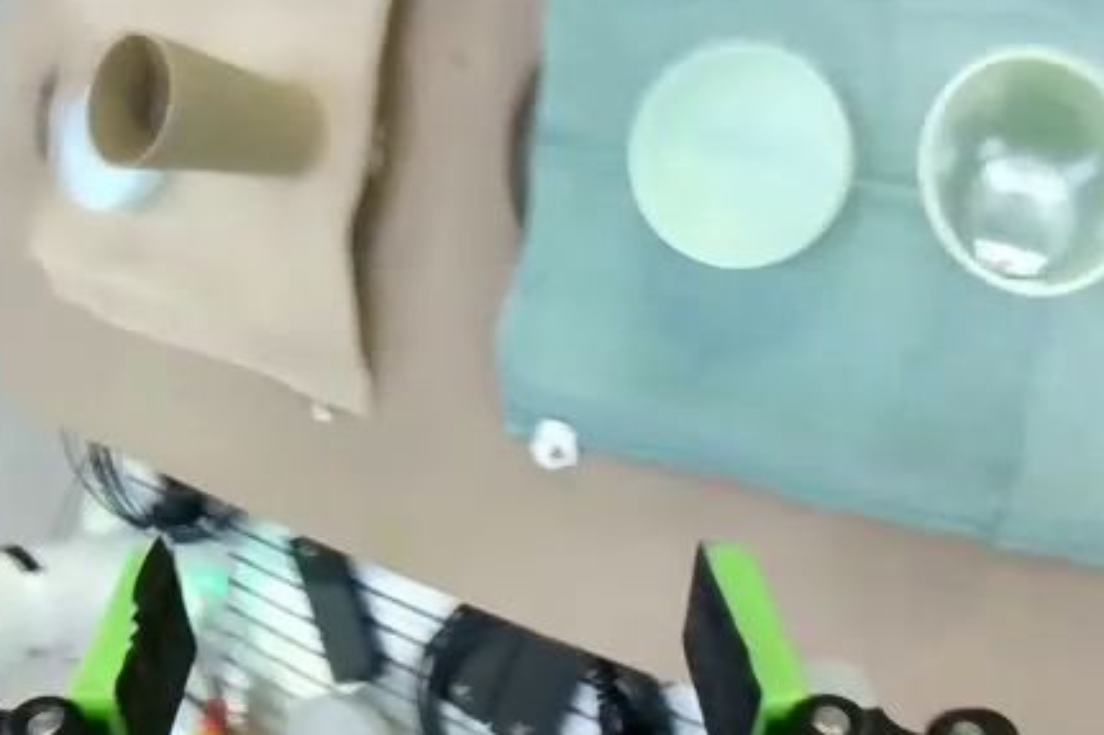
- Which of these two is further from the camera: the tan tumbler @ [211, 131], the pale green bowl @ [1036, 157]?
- the tan tumbler
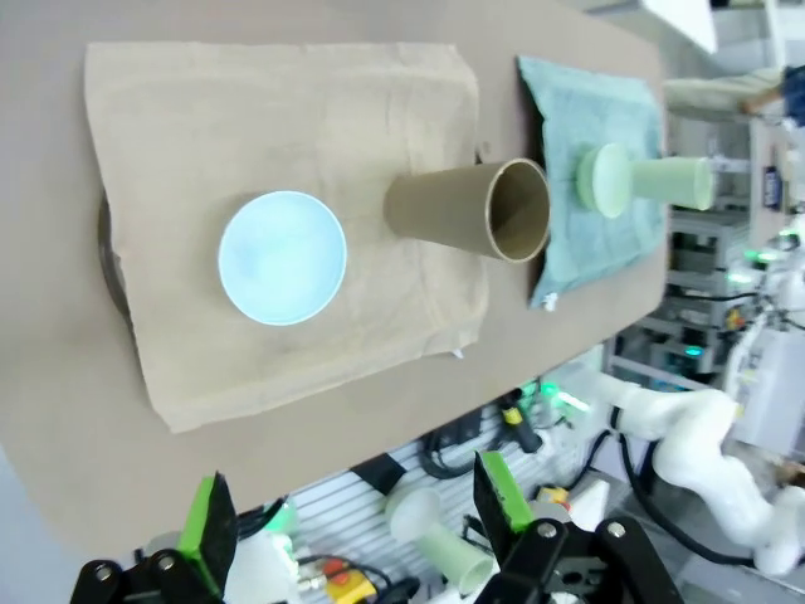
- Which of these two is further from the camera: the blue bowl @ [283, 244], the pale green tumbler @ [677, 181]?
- the pale green tumbler
